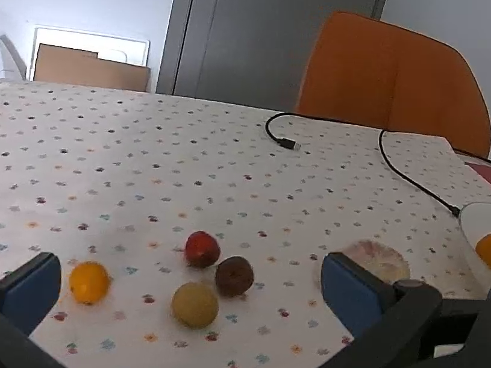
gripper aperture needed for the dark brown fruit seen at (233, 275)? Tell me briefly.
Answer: Roughly 1.0 inches.
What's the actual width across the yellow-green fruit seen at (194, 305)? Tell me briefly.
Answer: Approximately 1.1 inches.
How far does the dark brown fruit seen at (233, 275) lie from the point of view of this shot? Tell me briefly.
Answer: Close to 10.9 inches.
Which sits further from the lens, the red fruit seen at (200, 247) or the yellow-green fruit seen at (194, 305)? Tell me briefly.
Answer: The red fruit, by depth.
